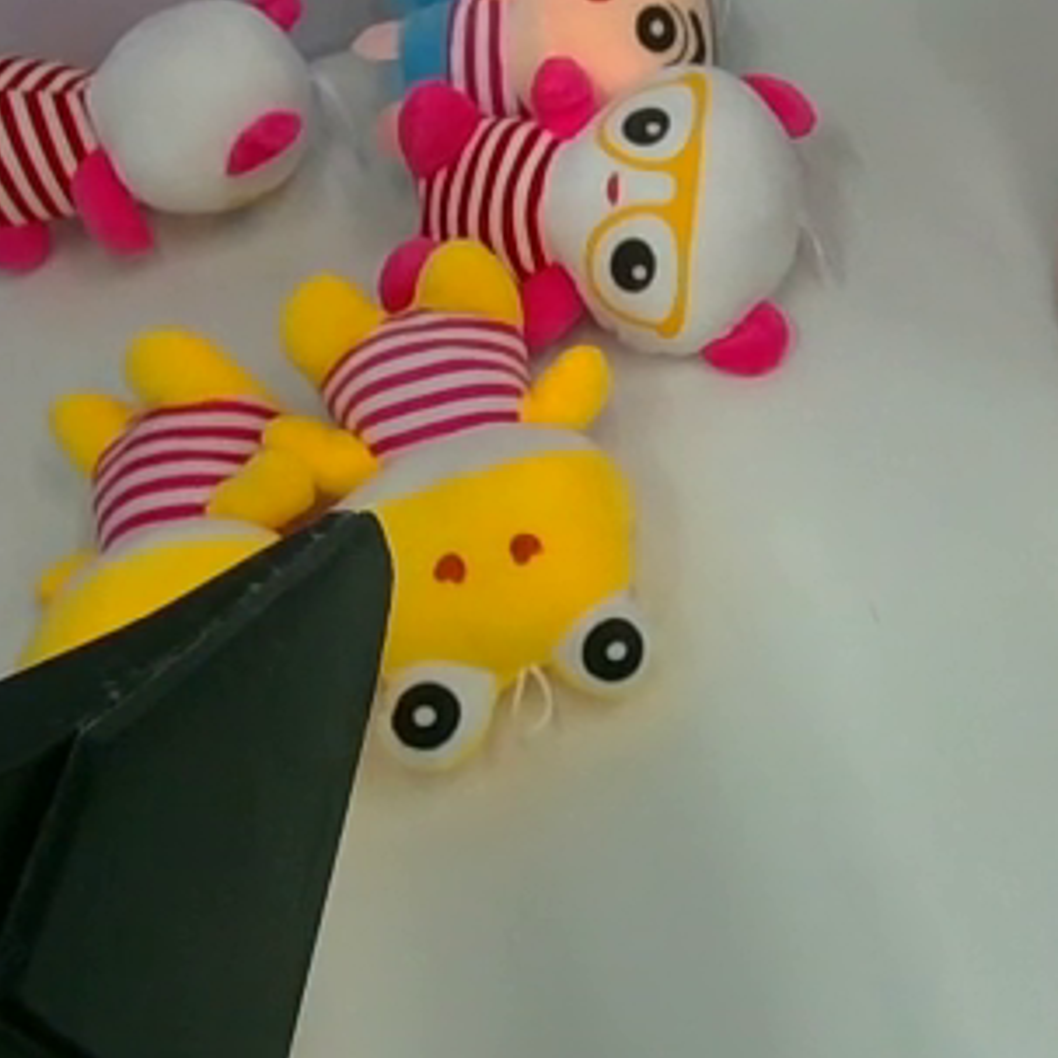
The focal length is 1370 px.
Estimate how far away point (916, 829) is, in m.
0.486
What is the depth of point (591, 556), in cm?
49.5
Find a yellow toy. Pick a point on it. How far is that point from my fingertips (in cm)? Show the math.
Where the fingertips would meet: pixel (738, 544), depth ~ 14.9 cm
Yellow toy: pixel (508, 515), depth ~ 48.4 cm
Forward = object depth - fingertip depth = 48.4 - 14.9 = 33.5 cm
Right of the fingertips ~ -8.0 cm
Down from the fingertips ~ 3.3 cm
Distance = sqrt(forward**2 + right**2 + down**2) = sqrt(33.5**2 + (-8.0)**2 + 3.3**2) = 34.6 cm
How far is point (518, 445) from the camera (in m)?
0.509
